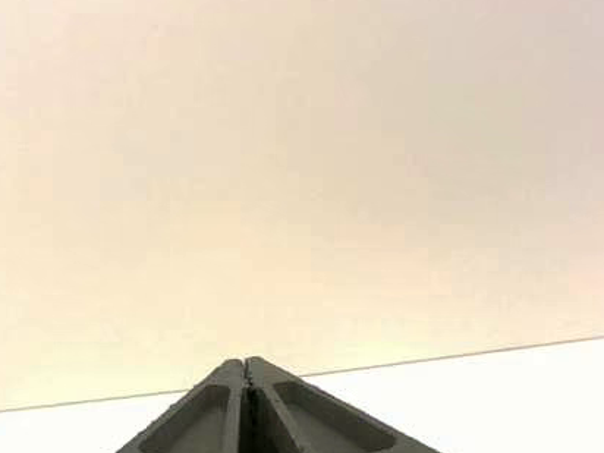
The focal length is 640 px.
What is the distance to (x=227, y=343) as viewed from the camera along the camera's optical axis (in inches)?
24.41

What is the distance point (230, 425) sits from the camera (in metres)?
0.098

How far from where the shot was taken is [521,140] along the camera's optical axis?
0.570m

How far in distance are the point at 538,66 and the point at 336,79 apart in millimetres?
161

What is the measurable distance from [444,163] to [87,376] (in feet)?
1.315

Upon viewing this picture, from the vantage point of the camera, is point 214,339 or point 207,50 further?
point 214,339

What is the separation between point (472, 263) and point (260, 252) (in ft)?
0.632

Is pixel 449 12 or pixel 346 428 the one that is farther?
pixel 449 12

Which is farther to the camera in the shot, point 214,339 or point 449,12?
point 214,339

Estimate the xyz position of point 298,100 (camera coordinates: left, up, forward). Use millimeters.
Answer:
(5, 104, 544)

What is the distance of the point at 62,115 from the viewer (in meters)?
0.535

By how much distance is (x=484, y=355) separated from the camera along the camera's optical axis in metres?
0.624

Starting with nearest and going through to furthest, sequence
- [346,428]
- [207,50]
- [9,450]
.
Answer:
[346,428]
[207,50]
[9,450]

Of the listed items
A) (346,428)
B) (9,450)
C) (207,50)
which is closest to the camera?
(346,428)

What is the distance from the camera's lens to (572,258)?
612 millimetres

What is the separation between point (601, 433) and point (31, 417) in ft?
1.724

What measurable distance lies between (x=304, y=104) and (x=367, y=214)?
0.112 metres

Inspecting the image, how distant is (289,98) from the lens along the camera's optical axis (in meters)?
0.544

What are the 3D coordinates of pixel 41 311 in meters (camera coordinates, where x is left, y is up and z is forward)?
(0.257, -0.084, 0.596)

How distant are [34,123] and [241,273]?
22.8 centimetres

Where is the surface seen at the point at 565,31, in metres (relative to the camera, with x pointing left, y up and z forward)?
(-0.204, 0.153, 0.551)

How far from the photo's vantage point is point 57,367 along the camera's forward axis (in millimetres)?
618

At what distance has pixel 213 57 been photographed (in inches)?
20.91
